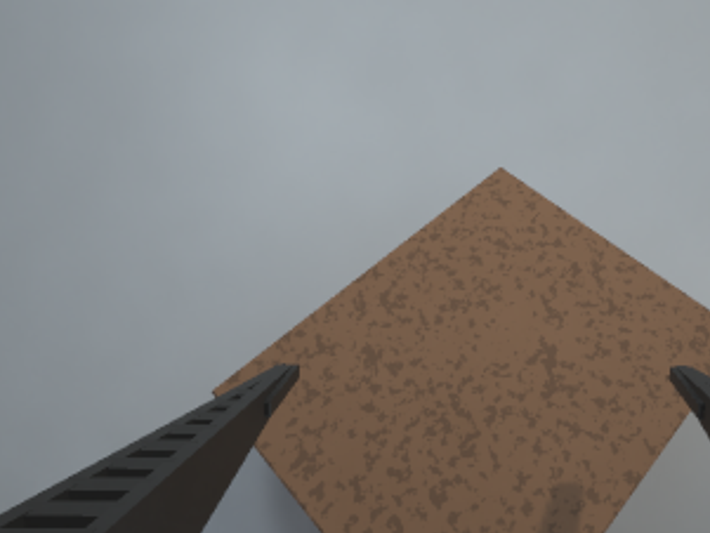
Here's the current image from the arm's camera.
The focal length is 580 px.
**Question:** Camera-to-box at (484,390) range? Round it. Reply in plain English.
**Answer:** The z-distance from the camera to the box at (484,390) is 20 cm.

**Question:** does the spot at pixel (71,321) exceed 10 cm in distance from the camera
**Answer:** yes

**Question:** Any idea how far the box at (484,390) is from the spot at pixel (220,229)? Round it. Reply in plain English.
**Answer:** The distance from the box at (484,390) to the spot at pixel (220,229) is 19 cm.

**Question:** How far is the spot at pixel (227,505) away from the spot at pixel (3,161)? Round it. Reply in plain English.
**Answer:** Taking depth into account, the spot at pixel (227,505) and the spot at pixel (3,161) are 26 cm apart.

**Question:** The spot at pixel (227,505) is less than 40 cm from camera, true?
**Answer:** yes

**Question:** Can you tell if the spot at pixel (10,218) is closer to the camera than the spot at pixel (682,255)?
**Answer:** no

**Question:** I'm trying to tell which is farther from the camera, the spot at pixel (3,161) or the spot at pixel (220,229). Reply in plain English.
**Answer:** Of the spot at pixel (3,161) and the spot at pixel (220,229), the one with the larger depth is the spot at pixel (3,161).

